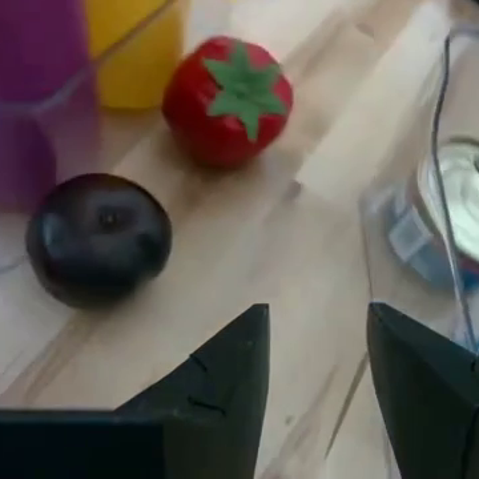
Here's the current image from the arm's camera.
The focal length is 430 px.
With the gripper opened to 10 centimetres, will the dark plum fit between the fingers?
Yes
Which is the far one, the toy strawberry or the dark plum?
The toy strawberry is farther.
